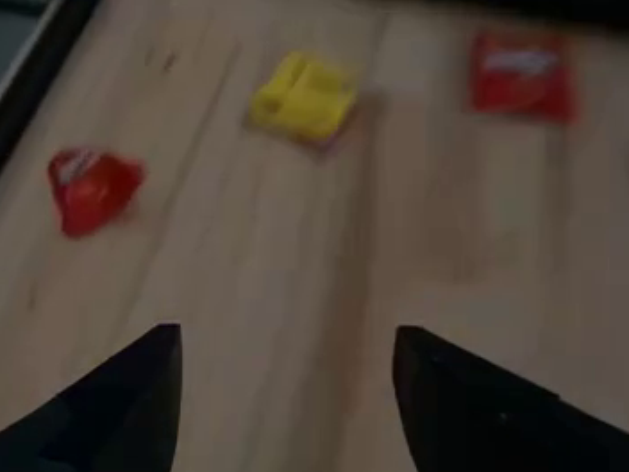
[request] Checking: how far is the yellow packet at pixel (304,97) from my camera right now?
[reply] 44.6 centimetres.
[request] Is the red packet at pixel (92,186) nearer the camera than point (436,403), or is it the reverse?
[reply] Point (436,403).
[request] What's the difference between how far point (506,235) is and how far point (238,351) is from the camera?
[reply] 6.3 centimetres.
[request] is the camera less than 20 centimetres away from point (572,70)
(yes/no)
[reply] No.
[request] Measure how far point (436,403) and the yellow packet at pixel (304,97) are from each other.
[reply] 38.1 centimetres.
[request] What's the depth of point (318,337) in this frame?
[reply] 36.3 centimetres.
